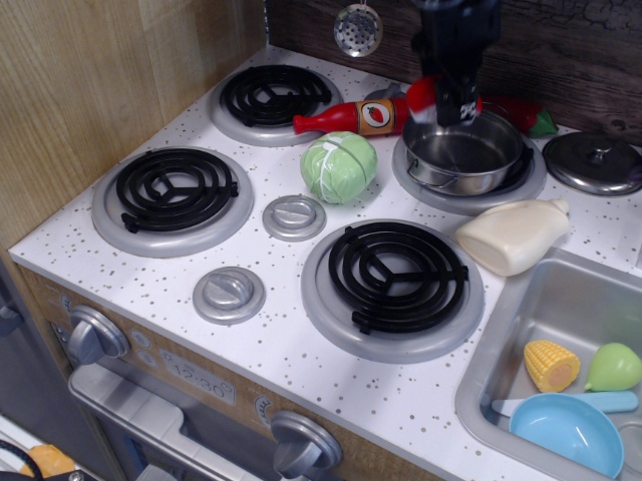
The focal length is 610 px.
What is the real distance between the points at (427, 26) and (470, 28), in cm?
3.1
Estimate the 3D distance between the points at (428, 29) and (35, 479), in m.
0.363
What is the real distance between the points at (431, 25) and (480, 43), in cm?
4.0
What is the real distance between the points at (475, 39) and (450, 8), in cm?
3.6
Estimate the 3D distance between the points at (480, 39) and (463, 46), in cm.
1.2
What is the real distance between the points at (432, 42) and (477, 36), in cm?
3.1
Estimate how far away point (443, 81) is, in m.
0.457
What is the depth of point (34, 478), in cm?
27.0
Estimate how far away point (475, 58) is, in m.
0.434
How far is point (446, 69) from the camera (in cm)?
43.4
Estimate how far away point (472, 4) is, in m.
0.401
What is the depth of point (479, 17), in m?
0.410
